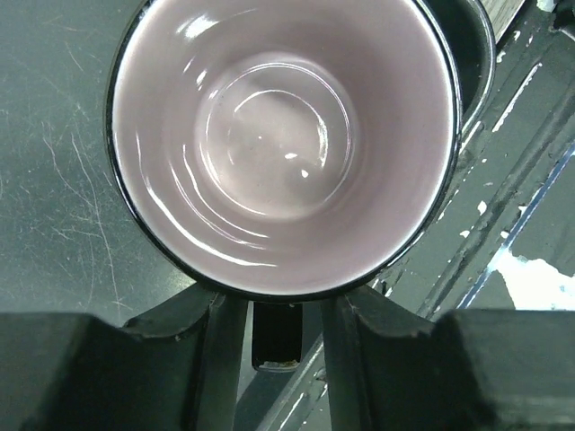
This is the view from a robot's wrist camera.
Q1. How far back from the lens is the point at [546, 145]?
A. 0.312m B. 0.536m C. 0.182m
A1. C.

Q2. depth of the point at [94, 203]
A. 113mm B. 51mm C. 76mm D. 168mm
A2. D.

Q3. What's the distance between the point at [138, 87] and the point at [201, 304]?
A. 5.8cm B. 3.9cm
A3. A.

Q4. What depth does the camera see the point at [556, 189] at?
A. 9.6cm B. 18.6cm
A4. B.

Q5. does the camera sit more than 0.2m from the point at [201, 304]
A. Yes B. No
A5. B.

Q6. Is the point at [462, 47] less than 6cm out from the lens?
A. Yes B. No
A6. B.

